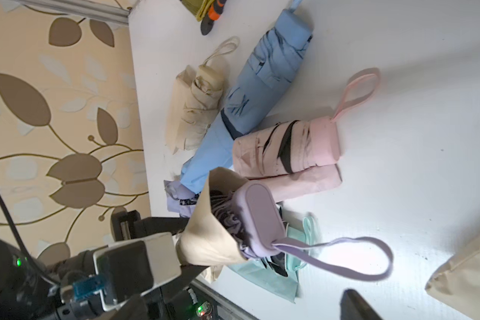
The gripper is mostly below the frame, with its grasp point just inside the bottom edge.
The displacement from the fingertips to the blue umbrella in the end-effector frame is 5 centimeters right, 5 centimeters up and 29 centimeters forward.
